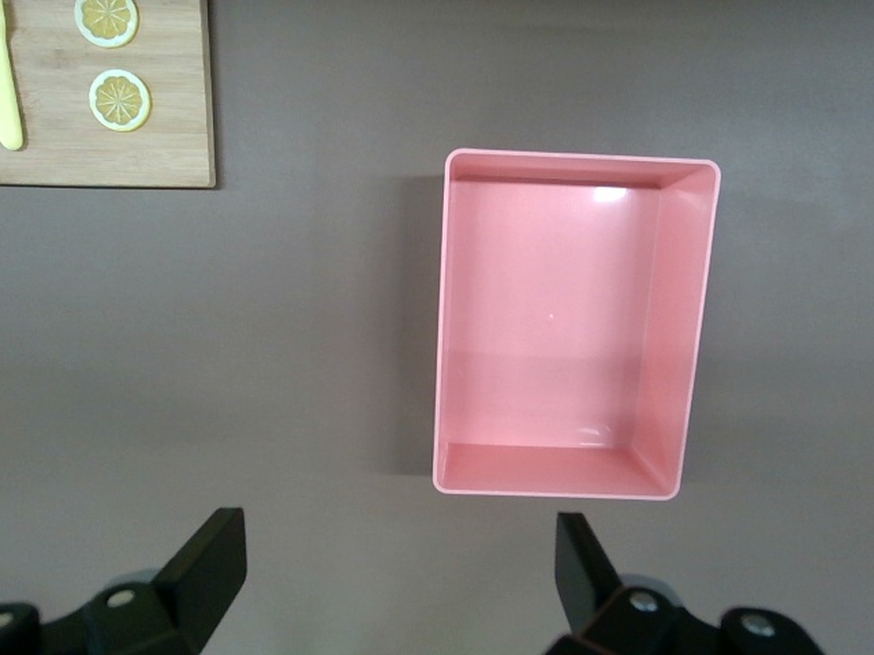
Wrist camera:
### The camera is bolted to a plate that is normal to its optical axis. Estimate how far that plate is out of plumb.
80 deg

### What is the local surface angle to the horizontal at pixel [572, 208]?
0 deg

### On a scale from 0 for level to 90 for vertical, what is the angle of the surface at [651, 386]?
87 deg

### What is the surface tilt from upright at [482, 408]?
89 deg

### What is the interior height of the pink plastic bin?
3.8 inches

